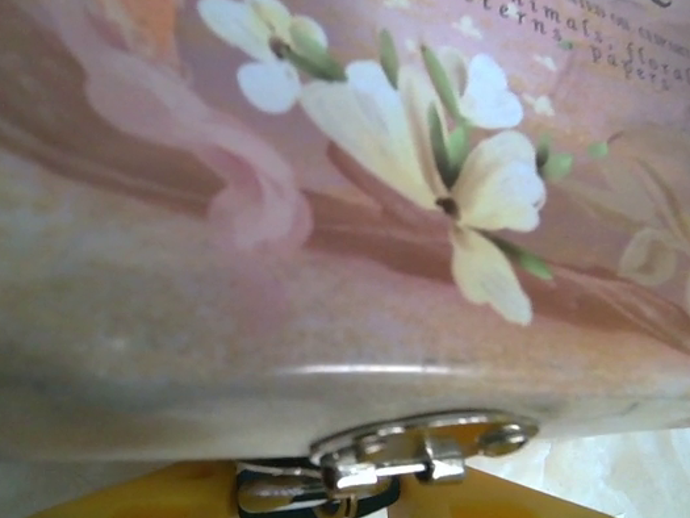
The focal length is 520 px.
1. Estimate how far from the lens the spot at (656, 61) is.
0.083 m
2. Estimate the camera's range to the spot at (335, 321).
0.043 m
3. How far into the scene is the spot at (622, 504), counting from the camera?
0.161 m
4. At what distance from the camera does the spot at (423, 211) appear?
0.052 m
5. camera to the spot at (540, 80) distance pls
0.067 m
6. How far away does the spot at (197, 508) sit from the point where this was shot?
0.066 m
